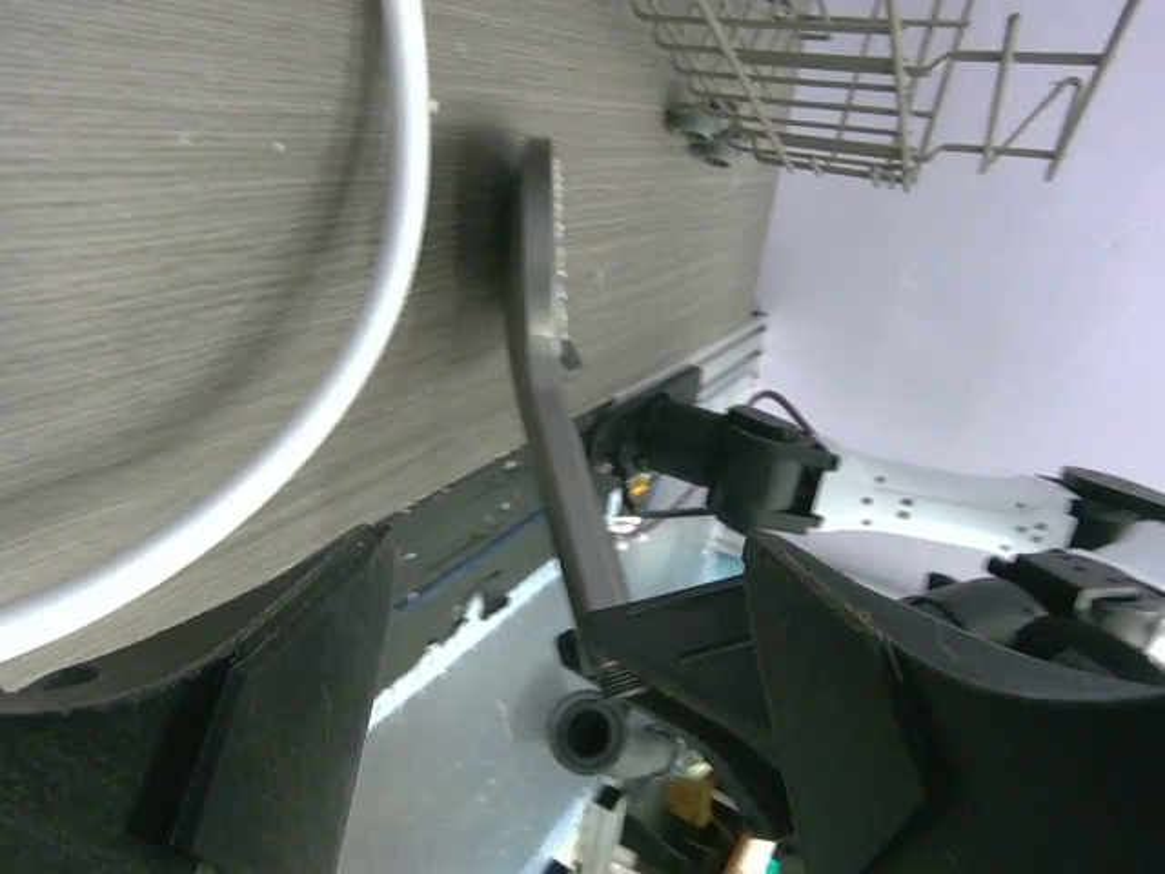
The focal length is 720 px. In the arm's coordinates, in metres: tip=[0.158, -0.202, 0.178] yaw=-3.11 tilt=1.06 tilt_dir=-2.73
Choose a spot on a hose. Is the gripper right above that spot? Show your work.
Hose: pixel (374, 310)
Spot straight below the gripper: (116, 356)
Gap right in the image ≈ 0.072 m
Gap up in the image ≈ -0.001 m
Image right, in the arm's axes = (cos(yaw), sin(yaw)) = (cos(-3.11), sin(-3.11)) = (-1.000, -0.032)
Image up, in the arm's axes = (-sin(yaw), cos(yaw)) = (0.032, -1.000)
Move = gap right × image right + gap up × image up = 0.072 × (-1.000, -0.032) + (-0.001) × (0.032, -1.000) = (-0.072, -0.001) m
Target = tip + move = (0.158, -0.202) + (-0.072, -0.001) = (0.086, -0.203) m
Distance to move = √((-0.072)² + (-0.001)²) = 0.072 m
Lined up (within 0.02 m)? 0.072 ≥ 0.02, so no
